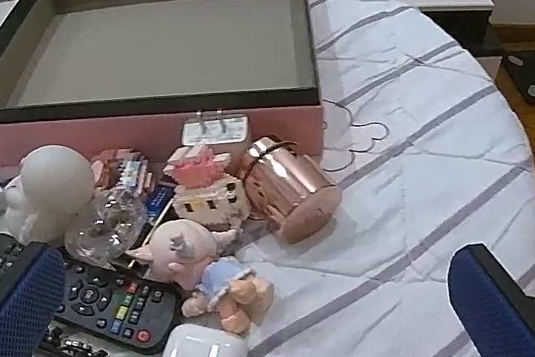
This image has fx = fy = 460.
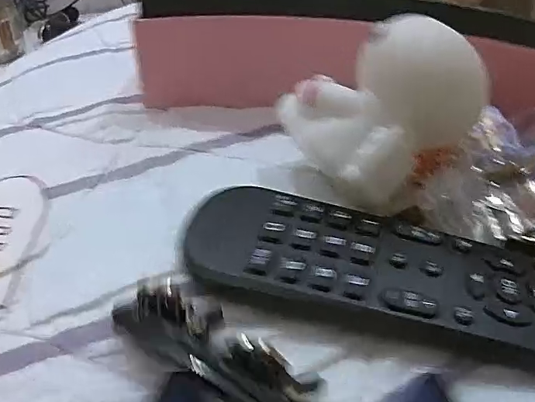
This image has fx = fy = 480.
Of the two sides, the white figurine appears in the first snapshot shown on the left.
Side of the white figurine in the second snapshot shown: right.
